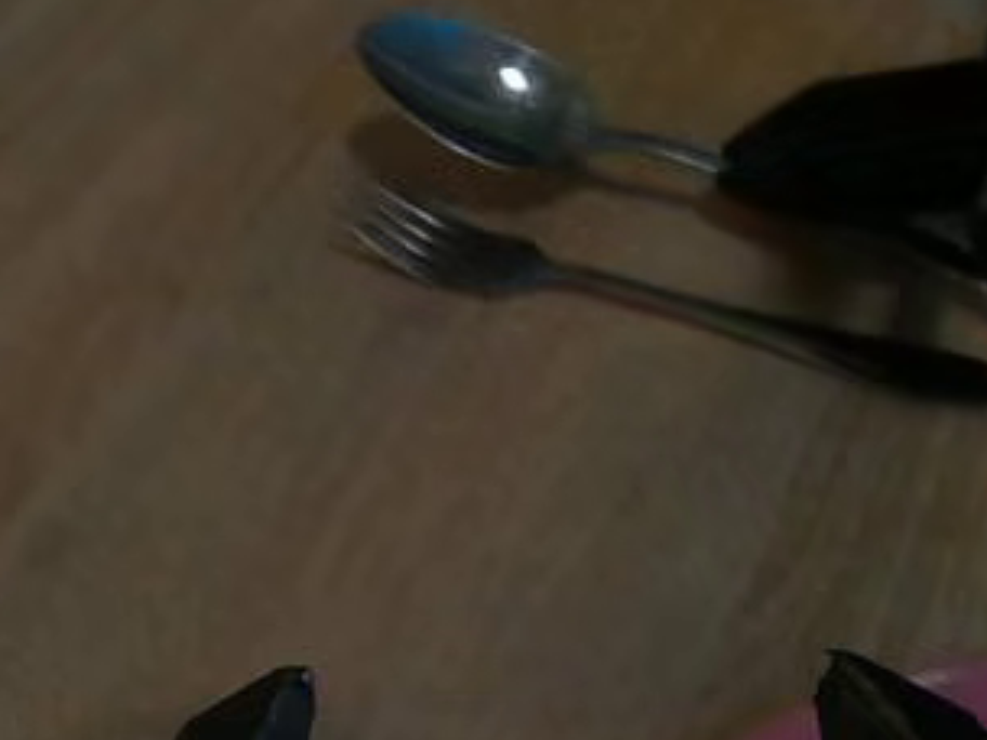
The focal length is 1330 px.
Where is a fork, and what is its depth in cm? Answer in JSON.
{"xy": [420, 238], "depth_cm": 34.9}
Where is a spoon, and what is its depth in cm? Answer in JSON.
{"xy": [485, 92], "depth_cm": 33.6}
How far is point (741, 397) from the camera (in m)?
0.31
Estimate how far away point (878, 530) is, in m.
0.29
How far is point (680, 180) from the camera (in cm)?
35.1
